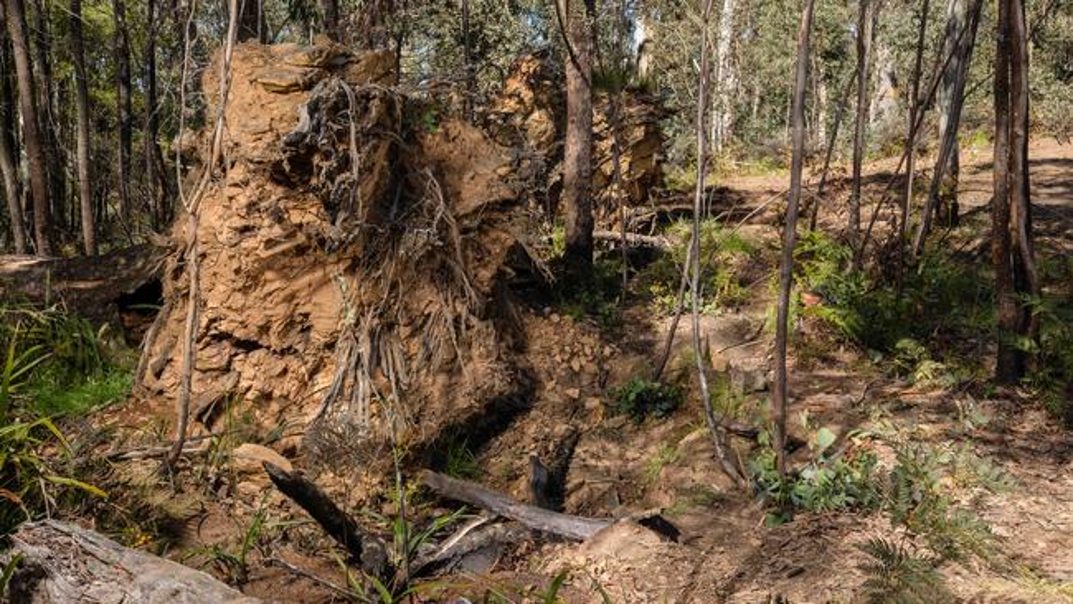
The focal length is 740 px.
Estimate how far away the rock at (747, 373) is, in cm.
502.7
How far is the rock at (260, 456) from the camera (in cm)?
430.5
